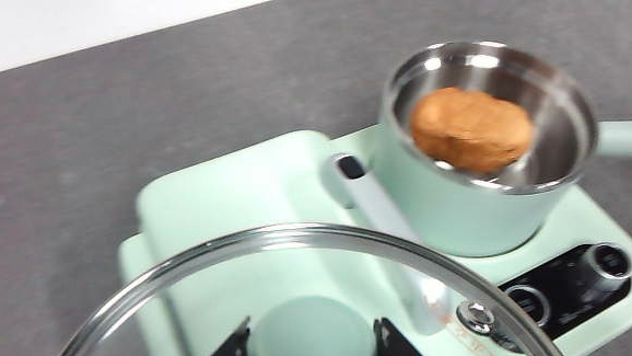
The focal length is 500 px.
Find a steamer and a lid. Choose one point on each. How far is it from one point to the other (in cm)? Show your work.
Steamer: pixel (453, 206), depth ~ 34.9 cm
Lid: pixel (316, 352), depth ~ 10.6 cm
Difference across the image ~ 10.5 cm
Depth difference = 34.9 - 10.6 = 24.3 cm
Total distance = sqrt(difference across the image**2 + depth difference**2) = sqrt(10.5**2 + 24.3**2) = 26.5 cm
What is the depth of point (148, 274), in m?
0.17
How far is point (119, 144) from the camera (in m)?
0.53
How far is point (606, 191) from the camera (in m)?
0.51
